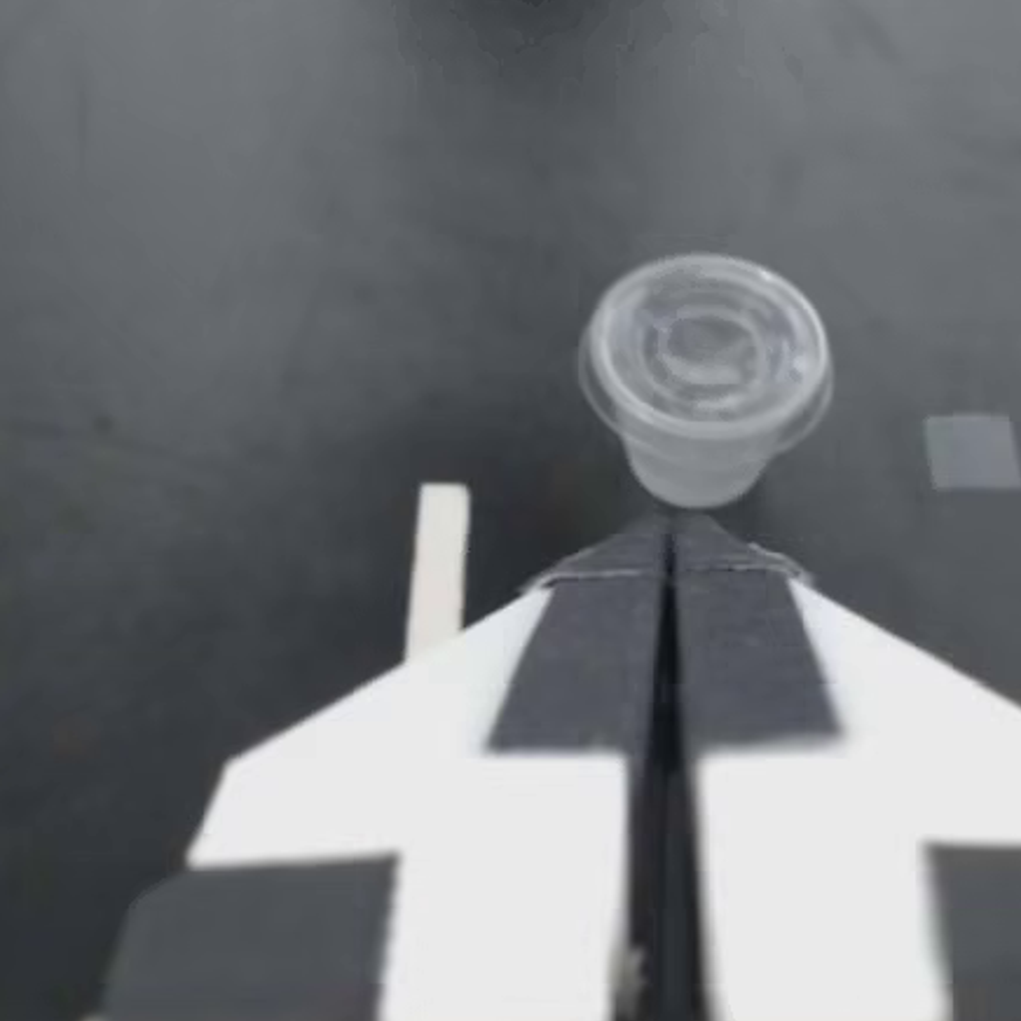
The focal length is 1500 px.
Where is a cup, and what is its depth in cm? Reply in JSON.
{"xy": [703, 350], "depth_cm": 26.6}
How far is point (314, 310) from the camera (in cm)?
30.5
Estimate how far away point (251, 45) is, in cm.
34.9
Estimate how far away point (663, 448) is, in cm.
26.2
